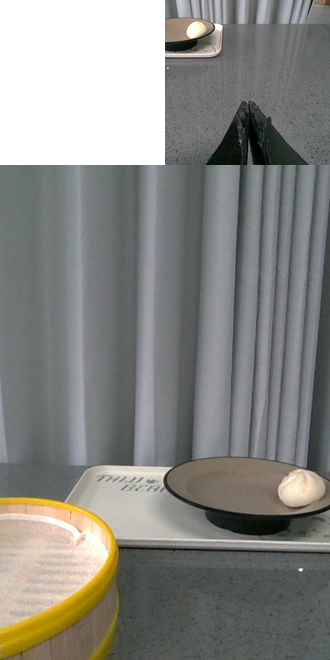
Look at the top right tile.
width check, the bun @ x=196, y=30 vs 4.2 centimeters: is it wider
Yes
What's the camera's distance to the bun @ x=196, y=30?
17.8 inches
